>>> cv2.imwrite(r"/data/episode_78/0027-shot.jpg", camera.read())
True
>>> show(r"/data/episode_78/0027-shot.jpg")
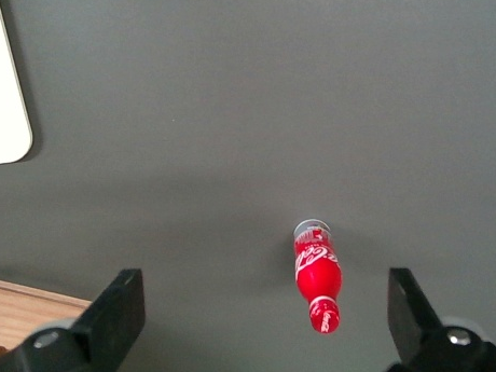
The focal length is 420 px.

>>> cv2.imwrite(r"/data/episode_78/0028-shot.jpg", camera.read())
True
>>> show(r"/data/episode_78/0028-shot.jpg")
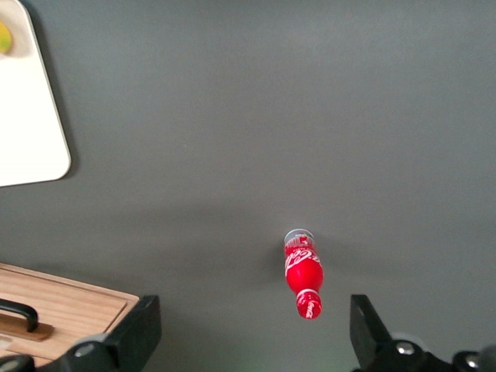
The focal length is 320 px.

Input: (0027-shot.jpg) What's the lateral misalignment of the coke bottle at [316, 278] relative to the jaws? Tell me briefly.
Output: 3.9 cm to the right, approximately.
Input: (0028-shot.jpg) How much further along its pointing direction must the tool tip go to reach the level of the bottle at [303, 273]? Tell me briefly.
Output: 24.9 cm more.
